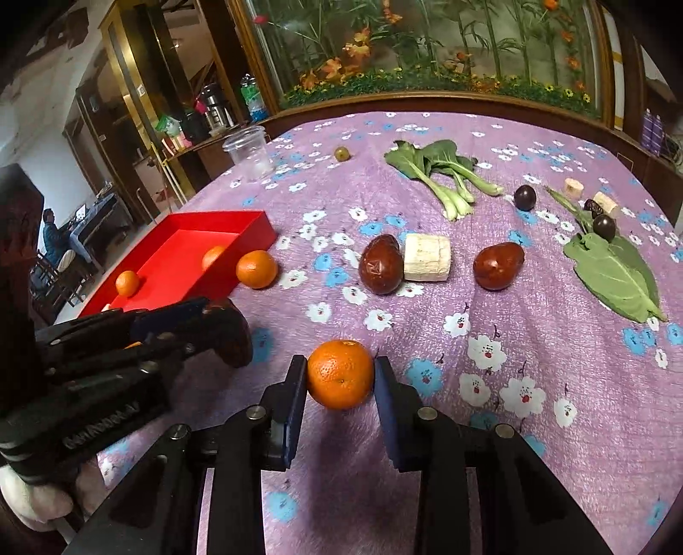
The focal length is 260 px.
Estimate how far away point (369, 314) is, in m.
0.17
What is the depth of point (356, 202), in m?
0.27
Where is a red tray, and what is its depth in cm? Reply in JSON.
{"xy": [167, 259], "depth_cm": 30.4}
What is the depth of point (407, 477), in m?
0.10
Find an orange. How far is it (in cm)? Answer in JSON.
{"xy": [340, 366], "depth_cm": 10.5}
